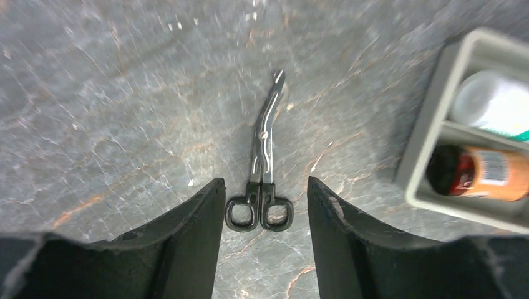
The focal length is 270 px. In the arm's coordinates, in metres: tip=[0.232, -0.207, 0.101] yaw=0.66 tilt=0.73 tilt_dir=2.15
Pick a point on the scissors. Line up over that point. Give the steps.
Scissors: at (259, 199)
Where the gripper would land: (259, 156)
Offset right in the image ~ -0.001 m
Offset up in the image ~ -0.040 m
Image right, in the arm's axes = (cos(yaw), sin(yaw)) = (cos(0.66), sin(0.66)) = (0.790, 0.613)
Image up, in the arm's axes = (-sin(yaw), cos(yaw)) = (-0.613, 0.790)
Move = offset right * image right + offset up * image up = -0.001 * (0.790, 0.613) + (-0.040) * (-0.613, 0.790) = (0.024, -0.032) m
Goal = tip + move = (0.232, -0.207) + (0.024, -0.032) = (0.256, -0.239) m
Length of the move = sqrt(0.024**2 + (-0.032)**2) = 0.040 m
Lined up before moving (within 0.02 m)? 0.040 >= 0.02, so no
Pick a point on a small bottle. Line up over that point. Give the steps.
Small bottle: at (475, 171)
Where the gripper would land: (259, 156)
Offset right in the image ~ 0.166 m
Offset up in the image ~ -0.009 m
Image right, in the arm's axes = (cos(yaw), sin(yaw)) = (cos(0.66), sin(0.66)) = (0.790, 0.613)
Image up, in the arm's axes = (-sin(yaw), cos(yaw)) = (-0.613, 0.790)
Move = offset right * image right + offset up * image up = 0.166 * (0.790, 0.613) + (-0.009) * (-0.613, 0.790) = (0.137, 0.095) m
Goal = tip + move = (0.232, -0.207) + (0.137, 0.095) = (0.369, -0.112) m
Length of the move = sqrt(0.137**2 + 0.095**2) = 0.167 m
Lined up before moving (within 0.02 m)? 0.167 >= 0.02, so no
